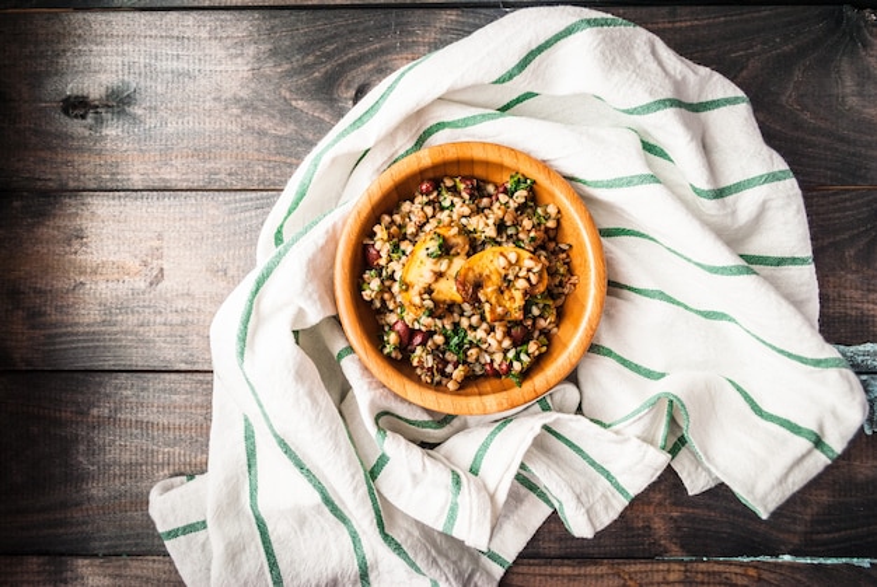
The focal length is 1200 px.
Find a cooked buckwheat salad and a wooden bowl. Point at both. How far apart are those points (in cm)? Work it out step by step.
Cooked buckwheat salad: at (468, 279), depth ≈ 76.0 cm
Wooden bowl: at (570, 311), depth ≈ 80.6 cm
Gap across the image ≈ 7.3 cm
Depth gap = 80.6 − 76.0 = 4.6 cm
Distance = √(gap across the image² + depth gap²) = √(7.3² + 4.6²) = 8.6 cm
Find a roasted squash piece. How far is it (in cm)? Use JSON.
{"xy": [433, 269], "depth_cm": 75.7}
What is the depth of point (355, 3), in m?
0.903
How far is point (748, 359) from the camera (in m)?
0.846
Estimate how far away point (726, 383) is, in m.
0.850
